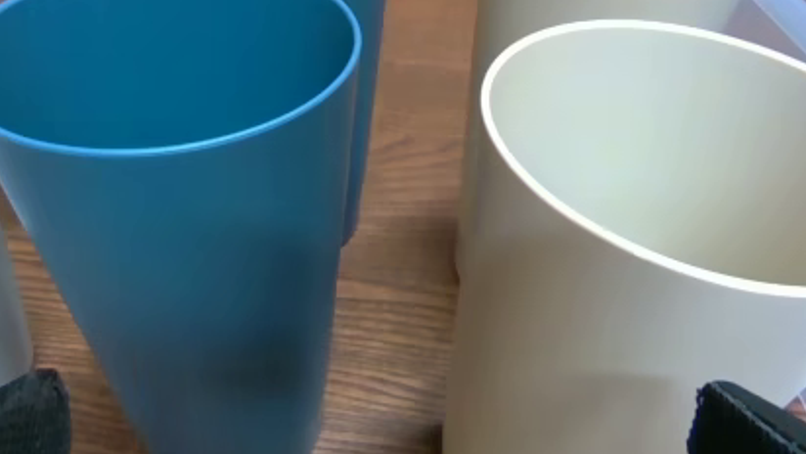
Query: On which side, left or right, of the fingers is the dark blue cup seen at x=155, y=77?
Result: left
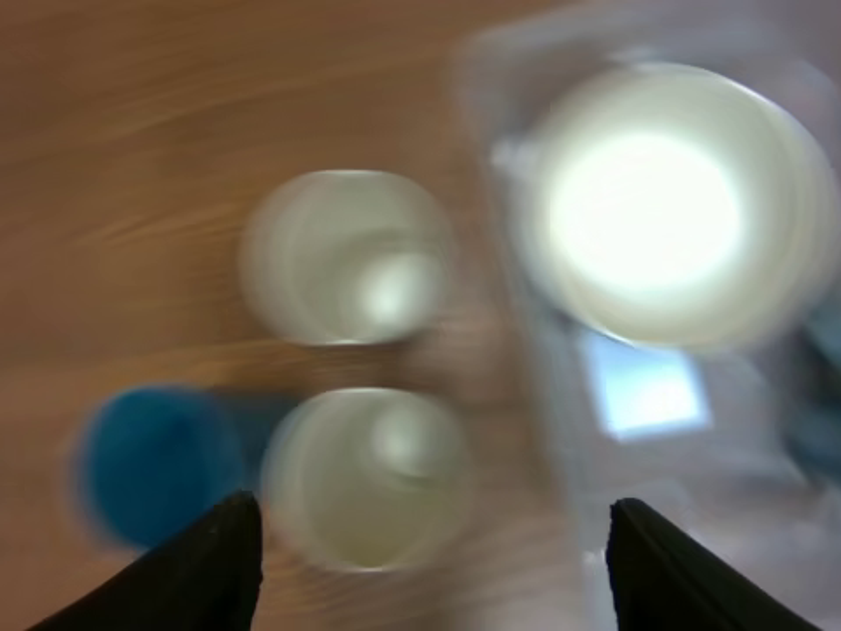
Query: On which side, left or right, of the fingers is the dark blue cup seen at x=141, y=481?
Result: left
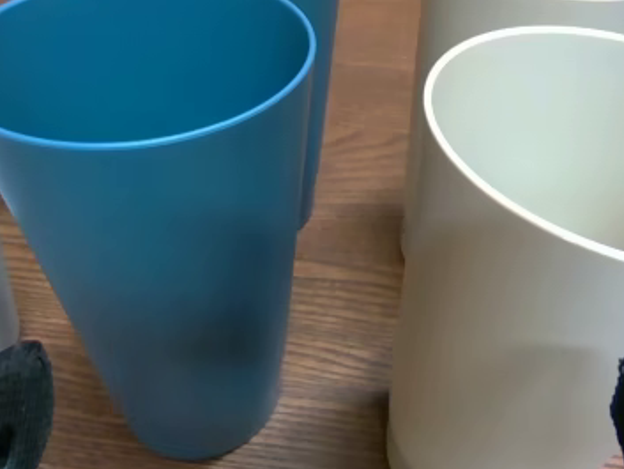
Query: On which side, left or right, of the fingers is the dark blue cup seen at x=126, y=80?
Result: left
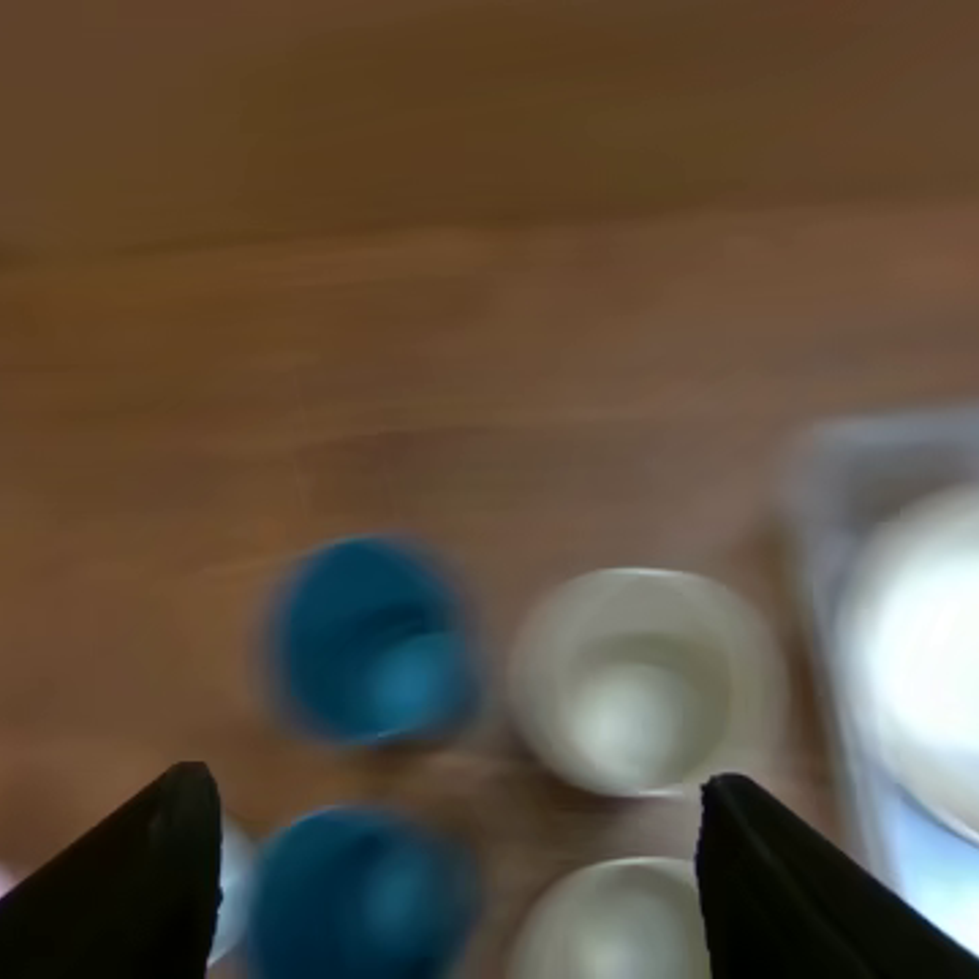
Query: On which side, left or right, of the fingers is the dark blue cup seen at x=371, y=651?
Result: left
